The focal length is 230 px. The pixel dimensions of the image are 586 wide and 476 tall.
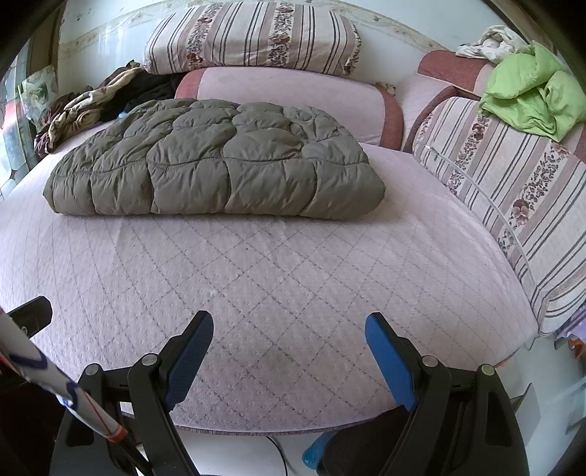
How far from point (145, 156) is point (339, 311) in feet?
0.985

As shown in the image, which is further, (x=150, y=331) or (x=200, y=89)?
(x=200, y=89)

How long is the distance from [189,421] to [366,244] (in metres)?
0.298

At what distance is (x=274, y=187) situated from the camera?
0.837 ft

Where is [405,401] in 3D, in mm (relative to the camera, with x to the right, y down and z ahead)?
(42, 54, 61)

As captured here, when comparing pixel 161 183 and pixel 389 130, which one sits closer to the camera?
pixel 161 183

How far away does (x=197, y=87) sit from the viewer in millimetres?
561

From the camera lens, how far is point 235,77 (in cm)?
56.6

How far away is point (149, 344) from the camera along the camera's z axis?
6.53 inches

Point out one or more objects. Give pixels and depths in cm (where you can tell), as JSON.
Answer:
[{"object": "striped cushion", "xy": [513, 183]}, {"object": "green garment", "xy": [531, 95]}, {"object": "pink quilted bed", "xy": [278, 271], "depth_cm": 24.8}, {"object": "puffy olive-grey quilted jacket", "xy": [220, 165], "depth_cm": 24.1}]

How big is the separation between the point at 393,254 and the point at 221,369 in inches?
10.34

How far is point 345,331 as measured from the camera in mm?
210

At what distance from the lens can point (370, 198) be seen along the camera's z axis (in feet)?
0.953

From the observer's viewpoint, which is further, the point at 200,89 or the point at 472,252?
the point at 200,89

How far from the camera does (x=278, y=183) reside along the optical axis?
0.833ft

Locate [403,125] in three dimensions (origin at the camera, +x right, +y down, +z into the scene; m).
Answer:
(0.439, -0.493, 0.690)

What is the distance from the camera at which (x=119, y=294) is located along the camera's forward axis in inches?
7.43

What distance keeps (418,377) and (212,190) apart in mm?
257
